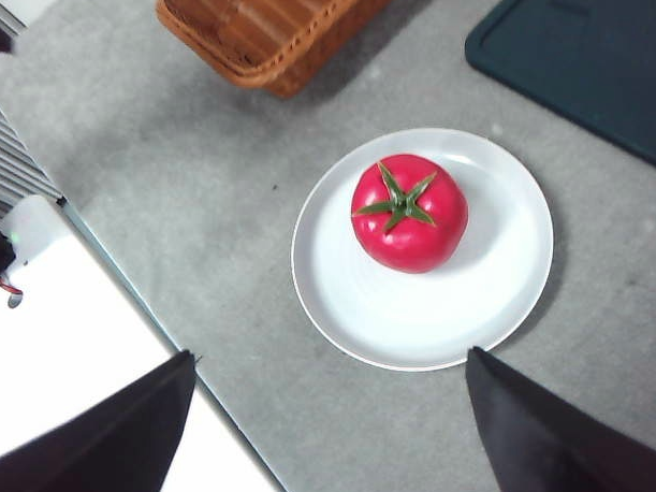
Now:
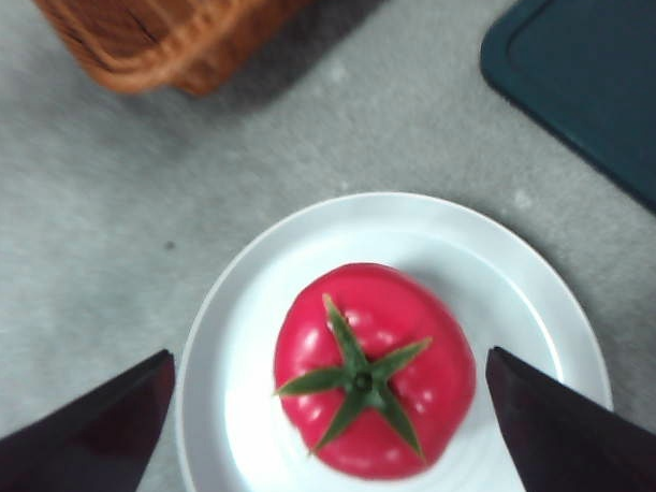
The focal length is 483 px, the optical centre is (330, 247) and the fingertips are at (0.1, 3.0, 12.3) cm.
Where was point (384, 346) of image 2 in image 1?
[412, 185]
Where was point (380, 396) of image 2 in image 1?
[411, 209]
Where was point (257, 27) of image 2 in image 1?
[323, 49]
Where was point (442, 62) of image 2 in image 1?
[442, 58]
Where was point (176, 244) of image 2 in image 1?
[279, 186]
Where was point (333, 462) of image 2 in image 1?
[386, 249]
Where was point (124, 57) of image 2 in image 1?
[251, 67]
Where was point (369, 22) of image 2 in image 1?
[394, 41]
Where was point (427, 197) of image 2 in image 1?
[438, 129]
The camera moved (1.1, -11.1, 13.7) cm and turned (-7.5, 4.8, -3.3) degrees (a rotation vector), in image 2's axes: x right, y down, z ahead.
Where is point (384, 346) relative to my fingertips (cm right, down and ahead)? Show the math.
In image 1: (412, 185)
Lens distortion: small
With the camera's turn undone = (412, 185) rotated by (7.5, -4.8, 3.3) degrees = (378, 124)
Disparity in y = 124 - 346 = -222 px
Pixels from centre = 124 - 247 = -123 px
Depth = (focal length * move down - pixels from centre * move ahead) / disparity = (483 * (-11.1) - (-123) * 13.7) / (-222) = (-5361.3 - (-1685.1)) / (-222) = -3676.2 / (-222) = 16.6 cm
Right of the camera = (x - centre x) * depth / focal length = (384 - 330) * 16.6 / 483 = 1.9 cm
Down from the camera = (y - centre y) * depth / focal length = (346 - 247) * 16.6 / 483 = 3.4 cm
Offset = (right, down, depth) - fingertips = (1.9, 3.4, 16.6) - (0.1, 3.0, 12.3) = (1.8, 0.4, 4.3) cm
Between the fingers? no
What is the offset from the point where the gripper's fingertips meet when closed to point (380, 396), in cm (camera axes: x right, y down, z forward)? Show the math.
In image 1: (411, 209)
Lens distortion: small
With the camera's turn undone = (411, 209) rotated by (7.5, -4.8, 3.3) degrees = (375, 149)
Disparity in y = 149 - 396 = -247 px
Pixels from centre = 149 - 247 = -98 px
Depth = (focal length * move down - pixels from centre * move ahead) / disparity = (483 * (-11.1) - (-98) * 13.7) / (-247) = (-5361.3 - (-1342.6)) / (-247) = -4018.7 / (-247) = 16.3 cm
Right of the camera = (x - centre x) * depth / focal length = (380 - 330) * 16.3 / 483 = 1.7 cm
Down from the camera = (y - centre y) * depth / focal length = (396 - 247) * 16.3 / 483 = 5.0 cm
Offset = (right, down, depth) - fingertips = (1.7, 5.0, 16.3) - (0.1, 3.0, 12.3) = (1.6, 2.0, 4.0) cm
Between the fingers? no
